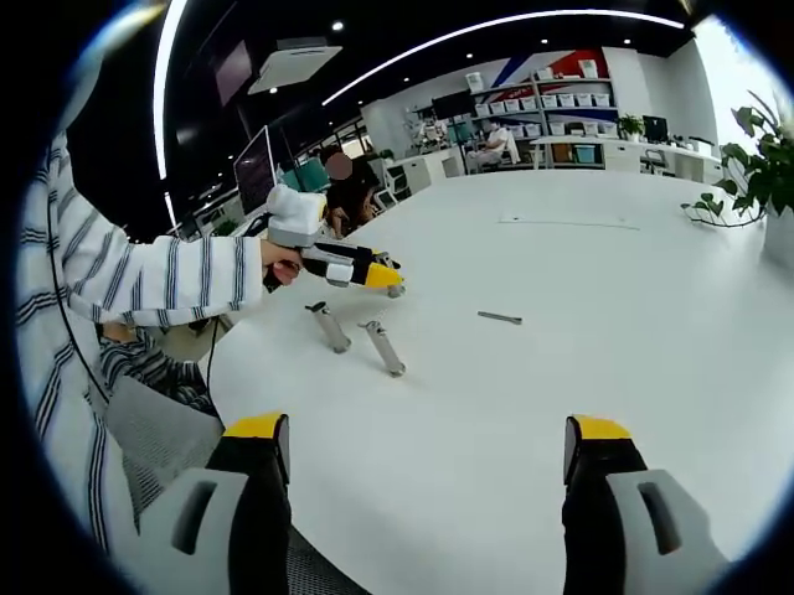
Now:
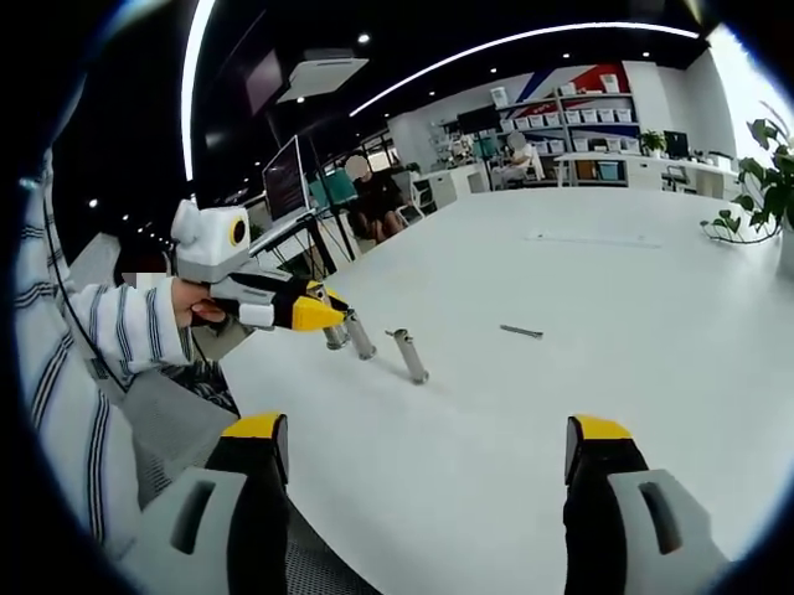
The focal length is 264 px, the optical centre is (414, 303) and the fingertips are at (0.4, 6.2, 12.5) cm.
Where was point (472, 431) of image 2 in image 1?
[454, 427]
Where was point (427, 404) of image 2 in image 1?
[408, 399]
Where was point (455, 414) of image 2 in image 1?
[436, 408]
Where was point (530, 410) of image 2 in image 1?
[513, 403]
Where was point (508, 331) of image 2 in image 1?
[487, 318]
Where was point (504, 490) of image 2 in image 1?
[494, 487]
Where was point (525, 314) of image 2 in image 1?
[503, 299]
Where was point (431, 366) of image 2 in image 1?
[405, 359]
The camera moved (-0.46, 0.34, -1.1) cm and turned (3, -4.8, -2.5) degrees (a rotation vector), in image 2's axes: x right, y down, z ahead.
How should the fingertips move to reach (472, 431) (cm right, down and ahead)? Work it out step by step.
In image 1: (454, 427)
Lens distortion: too large to triangulate
Estimated depth ≈ 19.5 cm
Right of the camera ≈ 4.8 cm
Down from the camera ≈ 10.6 cm
From the fingertips = (right, down, depth) - fingertips = (4.8, 10.6, 19.5) - (0.4, 6.2, 12.5) = (4.4, 4.4, 7.0) cm
Between the fingers? no
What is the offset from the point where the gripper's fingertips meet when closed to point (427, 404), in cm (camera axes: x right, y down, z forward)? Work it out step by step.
In image 1: (408, 399)
Lens distortion: too large to triangulate
Estimated depth ≈ 23.5 cm
Right of the camera ≈ 1.2 cm
Down from the camera ≈ 9.5 cm
From the fingertips = (right, down, depth) - fingertips = (1.2, 9.5, 23.5) - (0.4, 6.2, 12.5) = (0.8, 3.3, 11.0) cm
Between the fingers? no
